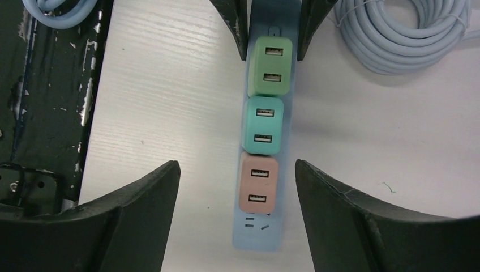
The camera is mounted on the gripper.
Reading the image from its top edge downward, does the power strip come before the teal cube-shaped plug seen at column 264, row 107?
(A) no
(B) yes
(B)
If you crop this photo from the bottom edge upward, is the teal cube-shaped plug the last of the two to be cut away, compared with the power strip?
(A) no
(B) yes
(A)
